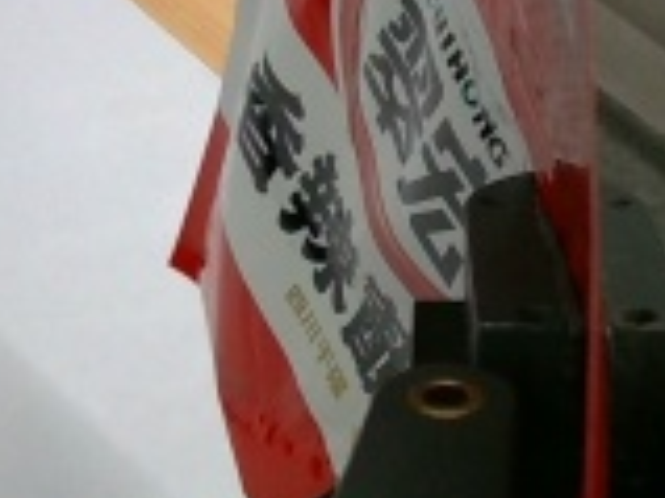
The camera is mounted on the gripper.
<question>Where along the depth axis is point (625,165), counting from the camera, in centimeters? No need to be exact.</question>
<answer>Looks like 141 centimeters.</answer>
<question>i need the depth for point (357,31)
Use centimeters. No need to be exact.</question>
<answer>Roughly 16 centimeters.</answer>
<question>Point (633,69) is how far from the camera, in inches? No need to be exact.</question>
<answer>The depth is 61 inches.</answer>
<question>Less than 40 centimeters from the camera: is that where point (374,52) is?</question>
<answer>yep</answer>
